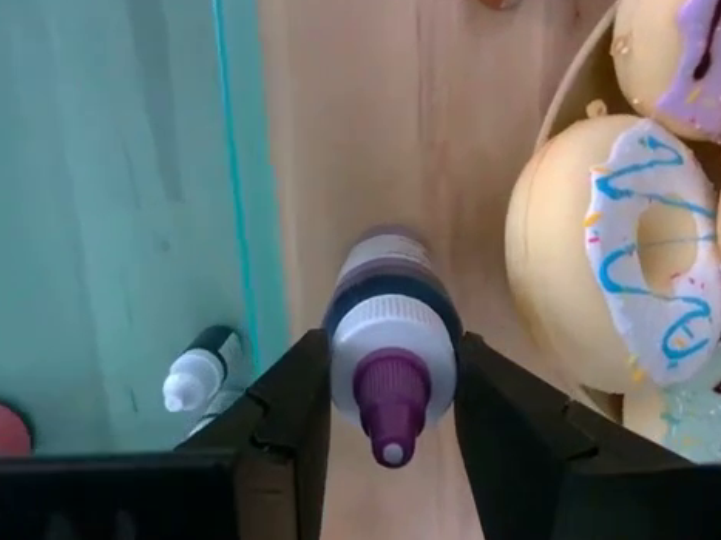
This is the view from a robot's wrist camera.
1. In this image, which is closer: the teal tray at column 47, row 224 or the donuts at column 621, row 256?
donuts
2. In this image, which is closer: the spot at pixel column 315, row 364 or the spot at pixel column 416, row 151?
spot at pixel column 315, row 364
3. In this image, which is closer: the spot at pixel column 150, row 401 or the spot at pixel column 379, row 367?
spot at pixel column 379, row 367
